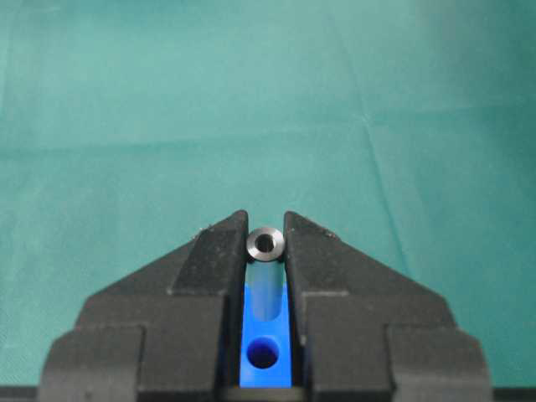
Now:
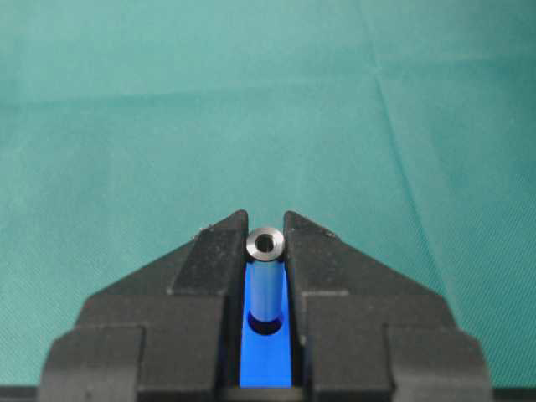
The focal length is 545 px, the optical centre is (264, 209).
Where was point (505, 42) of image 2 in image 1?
[483, 92]
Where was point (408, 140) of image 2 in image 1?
[394, 184]
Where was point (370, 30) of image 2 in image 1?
[359, 81]
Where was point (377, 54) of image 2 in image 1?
[365, 104]
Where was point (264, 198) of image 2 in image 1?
hidden
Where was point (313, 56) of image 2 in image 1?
[306, 106]
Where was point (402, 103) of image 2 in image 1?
[388, 149]
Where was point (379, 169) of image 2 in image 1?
[367, 211]
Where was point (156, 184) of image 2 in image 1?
[161, 226]
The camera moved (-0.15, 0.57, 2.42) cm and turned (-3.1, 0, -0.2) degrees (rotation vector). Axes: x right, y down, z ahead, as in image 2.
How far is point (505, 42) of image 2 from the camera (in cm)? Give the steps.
Same point in image 1: (483, 92)
Lens distortion: small
Corrected for the turn = (483, 92) rotated by (3.1, 0, 0.2) degrees = (486, 62)
Shift in y = 62 - 42 = 20 px
Pixels from centre = 62 - 209 = -147 px
Depth = (focal length · move down - pixels from centre · move ahead) / shift = (545 · 0.57 - (-147) · 2.42) / 20 = (310.65 - (-355.74)) / 20 = 666.39 / 20 = 33.3 cm
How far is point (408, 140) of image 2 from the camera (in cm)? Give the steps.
Same point in image 1: (394, 184)
Lens distortion: small
Corrected for the turn = (394, 184) rotated by (3.1, 0, 0.2) degrees = (395, 155)
Shift in y = 155 - 140 = 15 px
Pixels from centre = 155 - 209 = -54 px
Depth = (focal length · move down - pixels from centre · move ahead) / shift = (545 · 0.57 - (-54) · 2.42) / 15 = (310.65 - (-130.68)) / 15 = 441.33 / 15 = 29.4 cm
